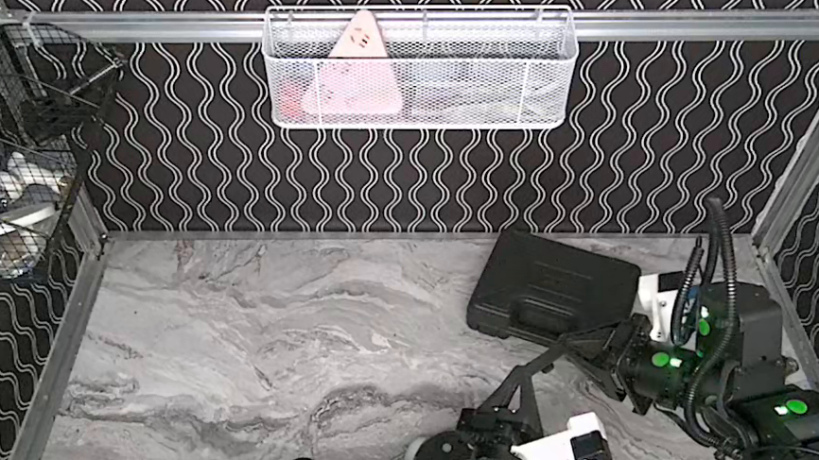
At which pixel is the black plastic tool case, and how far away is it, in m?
(531, 288), 1.090 m
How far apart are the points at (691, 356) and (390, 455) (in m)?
0.440
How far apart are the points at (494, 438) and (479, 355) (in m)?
0.368
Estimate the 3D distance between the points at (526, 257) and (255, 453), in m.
0.519
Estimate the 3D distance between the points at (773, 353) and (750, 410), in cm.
5.9
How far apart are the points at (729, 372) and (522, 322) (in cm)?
48.8
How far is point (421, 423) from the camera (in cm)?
100.2
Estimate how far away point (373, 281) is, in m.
1.170
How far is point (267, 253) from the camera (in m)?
1.210
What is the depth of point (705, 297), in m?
0.620
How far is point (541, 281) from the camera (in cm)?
108.9
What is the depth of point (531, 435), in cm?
72.9
